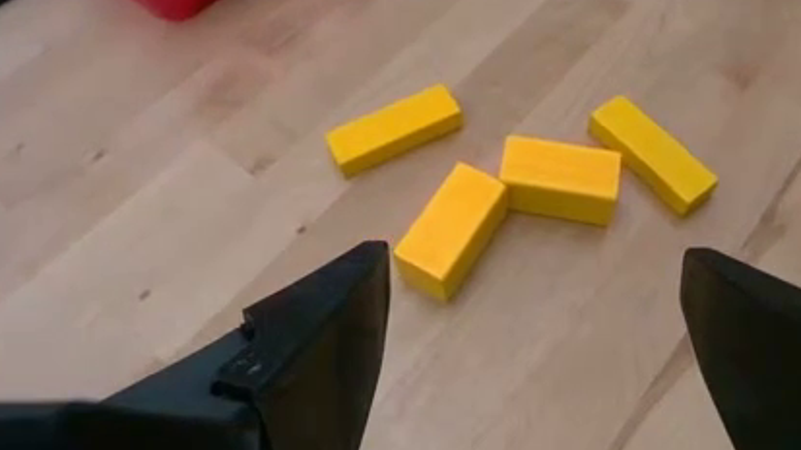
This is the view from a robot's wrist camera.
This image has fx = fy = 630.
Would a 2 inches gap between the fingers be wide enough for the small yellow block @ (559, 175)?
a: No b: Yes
b: Yes

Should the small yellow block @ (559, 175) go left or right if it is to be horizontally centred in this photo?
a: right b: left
b: left

